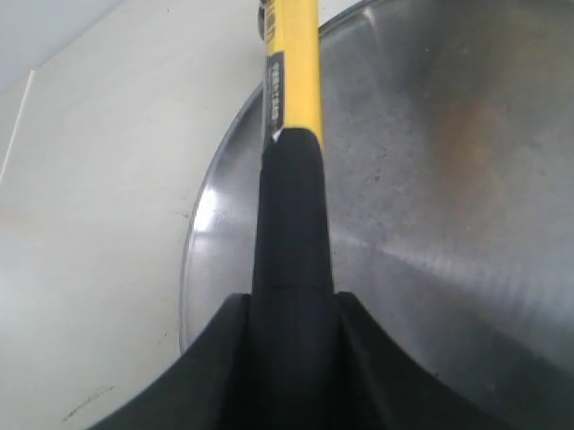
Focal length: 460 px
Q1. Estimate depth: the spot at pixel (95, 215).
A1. Approx. 36.7 cm

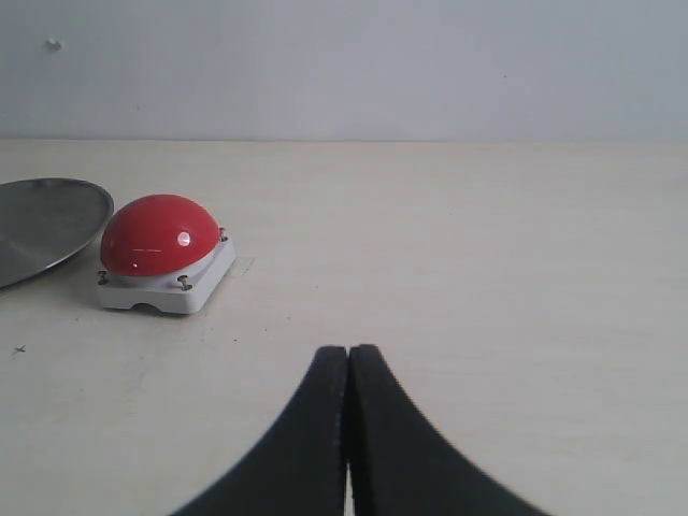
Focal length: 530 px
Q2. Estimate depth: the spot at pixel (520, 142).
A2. Approx. 66.4 cm

